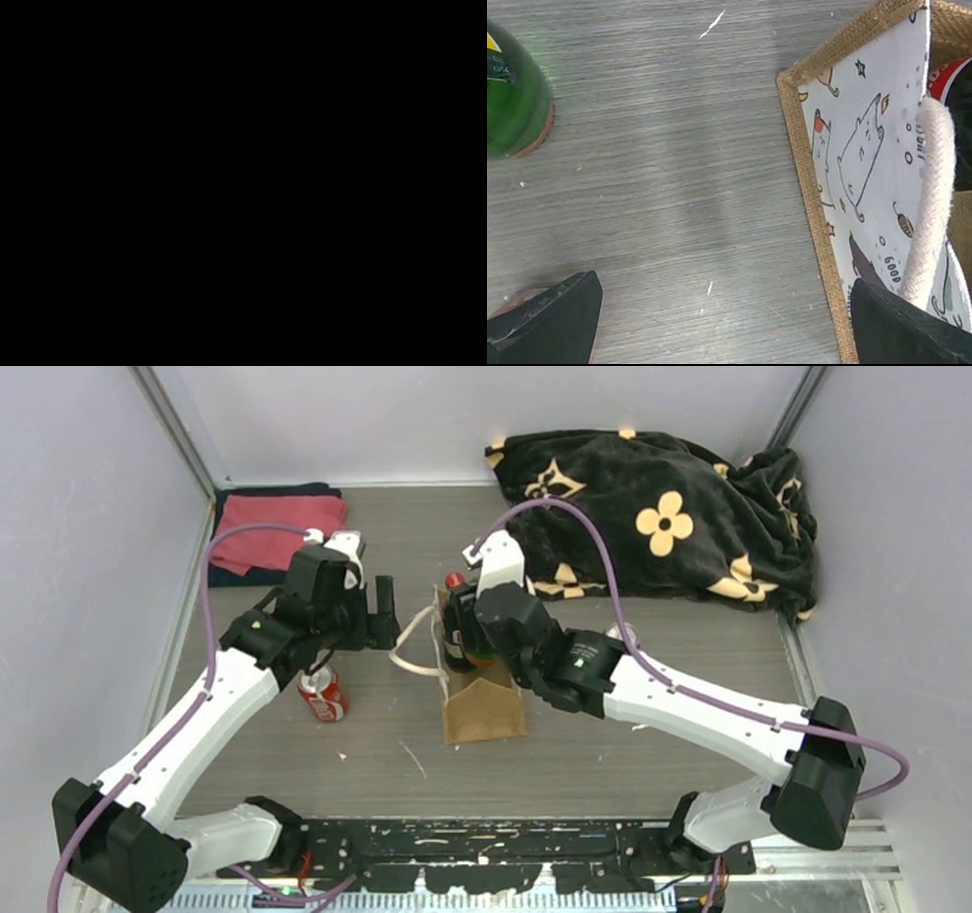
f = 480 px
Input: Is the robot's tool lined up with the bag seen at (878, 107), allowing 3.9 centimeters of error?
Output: no
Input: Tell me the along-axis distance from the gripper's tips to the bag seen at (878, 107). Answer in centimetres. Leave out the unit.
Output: 10.2
